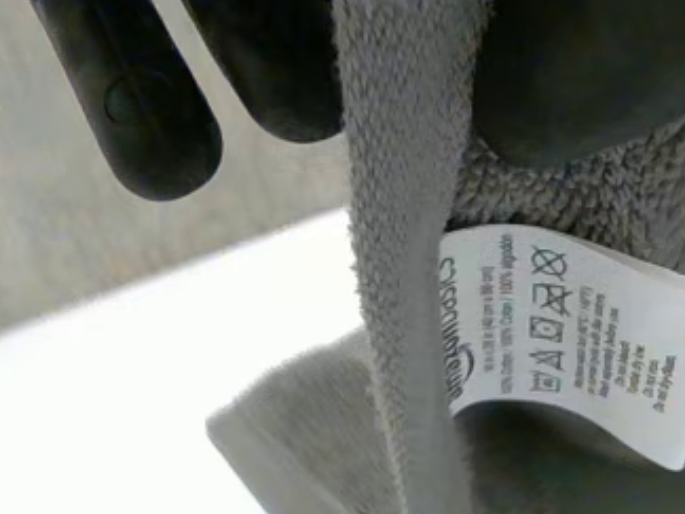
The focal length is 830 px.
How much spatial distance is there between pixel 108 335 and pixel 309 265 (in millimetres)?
145

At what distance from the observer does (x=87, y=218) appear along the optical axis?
0.66m

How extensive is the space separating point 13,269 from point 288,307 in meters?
0.25

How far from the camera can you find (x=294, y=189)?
691 millimetres

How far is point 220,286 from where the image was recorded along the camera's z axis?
0.61 meters

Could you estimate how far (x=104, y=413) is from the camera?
48.2 cm

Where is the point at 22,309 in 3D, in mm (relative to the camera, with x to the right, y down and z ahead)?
(-247, 40, 670)

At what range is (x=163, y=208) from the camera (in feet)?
2.21

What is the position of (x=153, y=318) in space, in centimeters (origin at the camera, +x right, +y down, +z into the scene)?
(-13.0, 4.1, 59.6)

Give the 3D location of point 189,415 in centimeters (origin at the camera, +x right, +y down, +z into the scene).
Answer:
(-7.8, 8.1, 44.6)

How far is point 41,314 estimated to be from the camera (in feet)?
2.21

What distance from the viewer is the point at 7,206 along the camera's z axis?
647 millimetres

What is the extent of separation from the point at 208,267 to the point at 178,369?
168mm

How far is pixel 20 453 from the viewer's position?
46.8cm

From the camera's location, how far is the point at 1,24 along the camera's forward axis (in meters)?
0.61

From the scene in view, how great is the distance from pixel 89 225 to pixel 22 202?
0.170 ft
